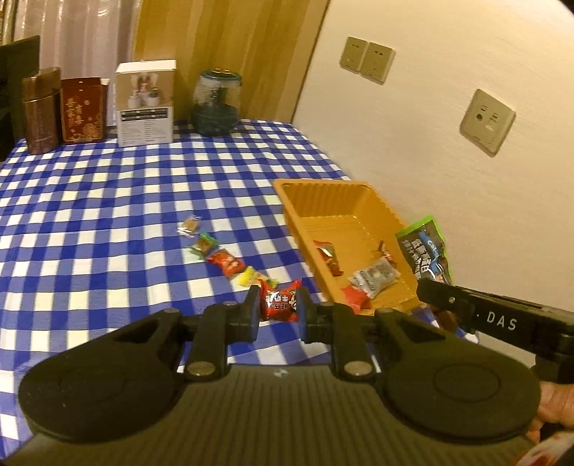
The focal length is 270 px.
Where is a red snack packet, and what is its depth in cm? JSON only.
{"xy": [230, 264], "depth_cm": 35.0}
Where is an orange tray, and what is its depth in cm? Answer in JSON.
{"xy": [345, 214], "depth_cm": 52.2}
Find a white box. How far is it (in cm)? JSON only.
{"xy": [144, 84], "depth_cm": 46.0}
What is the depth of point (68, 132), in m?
0.464
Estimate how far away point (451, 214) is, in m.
0.418
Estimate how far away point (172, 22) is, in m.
0.480
